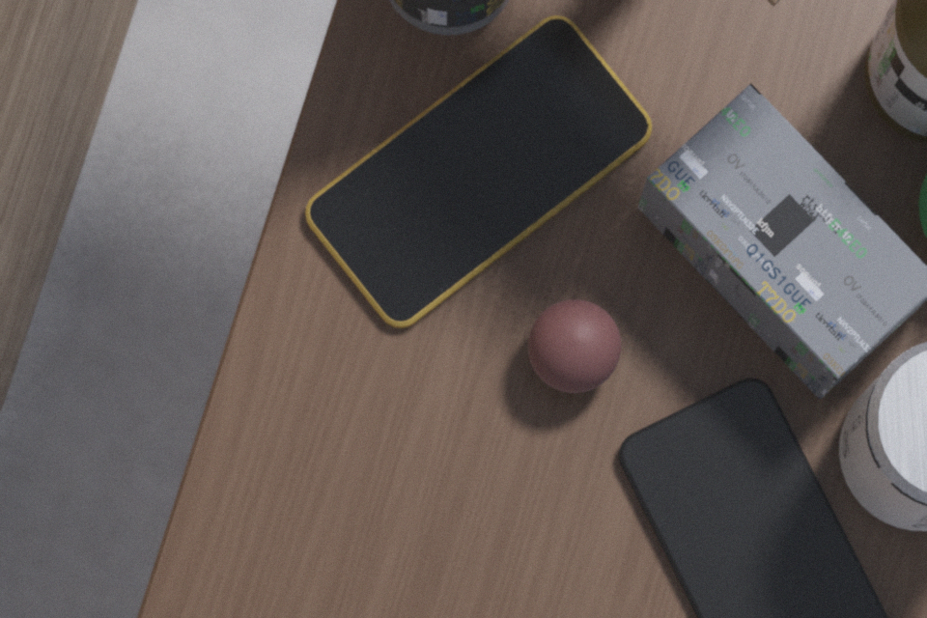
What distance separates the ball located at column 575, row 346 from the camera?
Its depth is about 1.47 metres.
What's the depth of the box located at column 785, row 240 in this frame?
Its depth is about 1.45 metres.
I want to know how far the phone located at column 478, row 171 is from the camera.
Close to 1.52 metres.
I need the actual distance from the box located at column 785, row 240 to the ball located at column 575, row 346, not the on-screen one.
About 0.11 metres.
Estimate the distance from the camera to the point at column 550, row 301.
Estimated at 1.52 metres.
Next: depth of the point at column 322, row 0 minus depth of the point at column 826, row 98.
About 0.92 metres further away.
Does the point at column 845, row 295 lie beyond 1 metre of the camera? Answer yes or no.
yes
